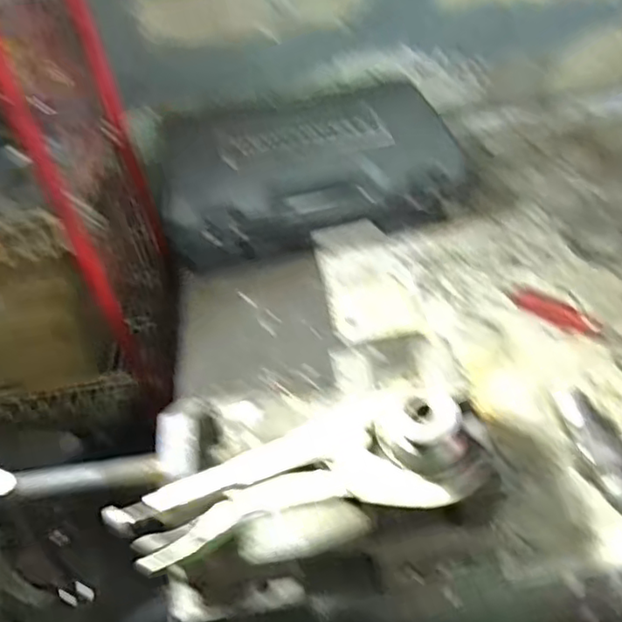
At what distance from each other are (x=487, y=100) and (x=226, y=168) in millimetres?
459

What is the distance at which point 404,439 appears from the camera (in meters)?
0.459

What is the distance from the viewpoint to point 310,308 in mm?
711

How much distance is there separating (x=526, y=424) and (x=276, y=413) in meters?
0.231

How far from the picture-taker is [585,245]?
2.477 ft

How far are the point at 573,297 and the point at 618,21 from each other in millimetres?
515

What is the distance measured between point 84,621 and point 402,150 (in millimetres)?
912

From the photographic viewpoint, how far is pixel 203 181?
0.768 m

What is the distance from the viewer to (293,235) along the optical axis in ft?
2.522

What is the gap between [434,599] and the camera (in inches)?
19.34

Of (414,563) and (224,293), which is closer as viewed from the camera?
(414,563)

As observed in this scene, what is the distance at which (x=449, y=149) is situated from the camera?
749 millimetres

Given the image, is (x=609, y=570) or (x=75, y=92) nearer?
(x=609, y=570)

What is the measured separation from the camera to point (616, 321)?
0.675 m

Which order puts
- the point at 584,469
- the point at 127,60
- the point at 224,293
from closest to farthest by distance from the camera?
the point at 584,469 < the point at 224,293 < the point at 127,60

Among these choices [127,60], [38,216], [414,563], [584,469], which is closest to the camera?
[414,563]

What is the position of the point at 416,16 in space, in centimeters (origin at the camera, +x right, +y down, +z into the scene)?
(15.0, -42.0, 90.2)

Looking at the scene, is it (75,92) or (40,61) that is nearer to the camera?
(40,61)

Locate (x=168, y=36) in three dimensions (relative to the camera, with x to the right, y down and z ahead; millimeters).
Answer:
(-201, -386, 889)

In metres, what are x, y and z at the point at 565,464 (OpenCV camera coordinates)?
(0.223, 0.134, 0.553)

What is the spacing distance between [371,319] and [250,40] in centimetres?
47.8

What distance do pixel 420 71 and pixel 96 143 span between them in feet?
1.605

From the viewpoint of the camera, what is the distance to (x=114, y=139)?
0.907 meters
